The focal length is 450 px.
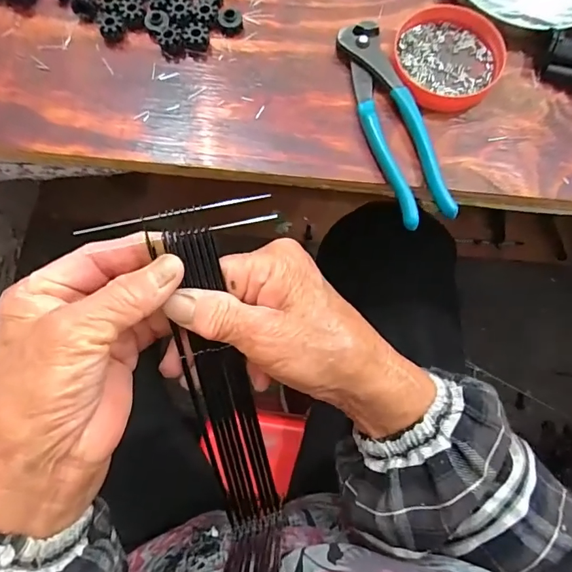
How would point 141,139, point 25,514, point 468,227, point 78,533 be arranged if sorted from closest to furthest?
point 25,514 < point 78,533 < point 141,139 < point 468,227

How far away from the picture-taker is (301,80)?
34.2cm

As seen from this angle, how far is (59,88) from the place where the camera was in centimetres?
33.7

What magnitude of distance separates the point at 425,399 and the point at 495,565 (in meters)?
0.10

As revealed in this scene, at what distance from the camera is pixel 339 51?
34.6 cm

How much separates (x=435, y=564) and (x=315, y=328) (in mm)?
146

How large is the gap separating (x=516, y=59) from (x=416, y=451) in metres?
0.31

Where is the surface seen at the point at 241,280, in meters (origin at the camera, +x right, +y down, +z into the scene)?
(-0.023, -0.003, 0.234)

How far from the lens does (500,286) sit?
1.17 metres

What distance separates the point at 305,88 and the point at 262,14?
0.245 ft

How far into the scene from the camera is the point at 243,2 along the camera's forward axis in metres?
0.36

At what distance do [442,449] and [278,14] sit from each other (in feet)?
1.11

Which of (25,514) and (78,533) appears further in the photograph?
(78,533)

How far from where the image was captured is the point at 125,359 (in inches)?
10.08

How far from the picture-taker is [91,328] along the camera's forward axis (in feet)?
0.64

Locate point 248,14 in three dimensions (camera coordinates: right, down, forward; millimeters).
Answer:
(-30, -214, 355)

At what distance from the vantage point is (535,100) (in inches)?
13.44

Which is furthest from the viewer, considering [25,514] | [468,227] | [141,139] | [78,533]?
[468,227]

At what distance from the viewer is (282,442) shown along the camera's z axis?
20.98 inches

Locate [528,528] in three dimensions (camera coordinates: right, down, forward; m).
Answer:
(0.128, 0.128, 0.238)

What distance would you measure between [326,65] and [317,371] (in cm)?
24.7

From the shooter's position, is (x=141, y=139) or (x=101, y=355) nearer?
(x=101, y=355)

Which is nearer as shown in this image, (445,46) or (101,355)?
(101,355)
